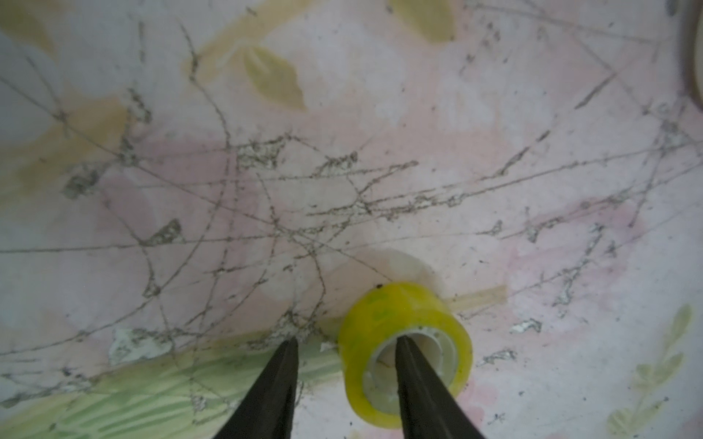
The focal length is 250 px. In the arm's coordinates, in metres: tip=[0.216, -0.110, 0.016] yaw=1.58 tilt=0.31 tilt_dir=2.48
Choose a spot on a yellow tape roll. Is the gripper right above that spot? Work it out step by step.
Yellow tape roll: at (399, 310)
Going straight down, the gripper lands at: (347, 353)
Offset right in the image ≈ 0.016 m
Offset up in the image ≈ 0.021 m
Image right, in the arm's axes = (cos(yaw), sin(yaw)) = (cos(1.58), sin(1.58)) = (-0.009, 1.000)
Image up, in the arm's axes = (-sin(yaw), cos(yaw)) = (-1.000, -0.009)
Move = offset right × image right + offset up × image up = 0.016 × (-0.009, 1.000) + 0.021 × (-1.000, -0.009) = (-0.021, 0.016) m
Goal = tip + move = (0.216, -0.110) + (-0.021, 0.016) = (0.195, -0.094) m
Distance to move = √((-0.021)² + 0.016²) = 0.026 m
Lined up (within 0.02 m)? 0.026 ≥ 0.02, so no
